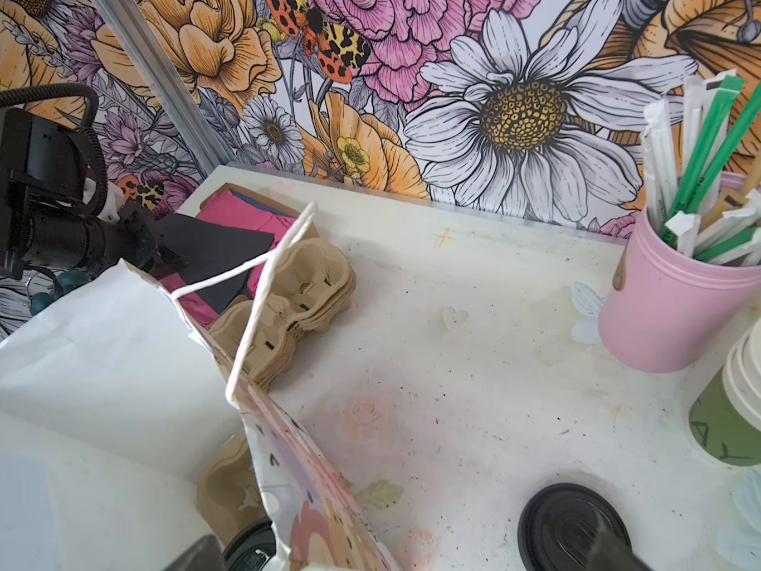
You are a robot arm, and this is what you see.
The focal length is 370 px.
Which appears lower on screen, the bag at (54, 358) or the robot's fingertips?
The robot's fingertips.
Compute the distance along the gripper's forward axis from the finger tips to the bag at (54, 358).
Approx. 14.1 centimeters.
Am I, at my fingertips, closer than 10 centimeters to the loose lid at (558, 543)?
No.
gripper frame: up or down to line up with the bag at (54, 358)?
Down.
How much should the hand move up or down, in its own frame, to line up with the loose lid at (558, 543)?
19.3 centimeters down.
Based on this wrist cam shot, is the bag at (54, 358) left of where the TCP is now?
Yes.
